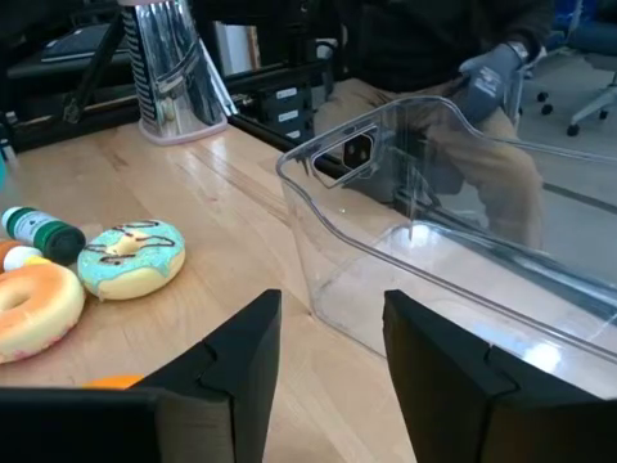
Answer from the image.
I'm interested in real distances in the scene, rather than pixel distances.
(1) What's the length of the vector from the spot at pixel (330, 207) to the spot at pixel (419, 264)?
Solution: 4.6 inches
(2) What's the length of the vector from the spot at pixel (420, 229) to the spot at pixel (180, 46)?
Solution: 16.4 inches
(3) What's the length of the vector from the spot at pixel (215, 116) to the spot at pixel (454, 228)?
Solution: 16.3 inches
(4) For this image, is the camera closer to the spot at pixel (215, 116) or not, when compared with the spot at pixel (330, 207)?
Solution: no
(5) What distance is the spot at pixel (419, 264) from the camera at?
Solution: 13.4 inches
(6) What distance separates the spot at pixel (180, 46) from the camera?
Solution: 22.2 inches
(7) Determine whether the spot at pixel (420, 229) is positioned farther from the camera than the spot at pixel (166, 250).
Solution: yes
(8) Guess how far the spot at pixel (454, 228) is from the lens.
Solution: 14.8 inches
